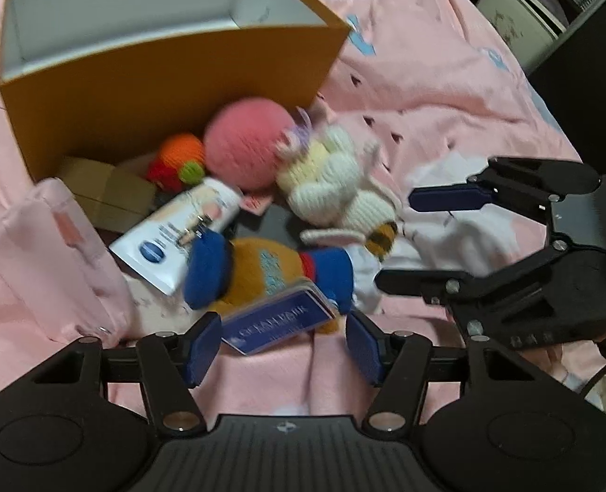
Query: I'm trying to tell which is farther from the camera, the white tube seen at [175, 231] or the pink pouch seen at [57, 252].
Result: white tube
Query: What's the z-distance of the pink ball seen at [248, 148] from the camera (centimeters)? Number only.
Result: 26.8
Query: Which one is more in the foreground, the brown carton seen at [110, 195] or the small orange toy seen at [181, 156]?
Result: brown carton
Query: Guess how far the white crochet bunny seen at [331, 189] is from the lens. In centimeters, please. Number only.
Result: 27.2
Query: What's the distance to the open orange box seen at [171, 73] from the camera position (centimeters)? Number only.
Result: 20.6
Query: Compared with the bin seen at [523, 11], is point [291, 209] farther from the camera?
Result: no
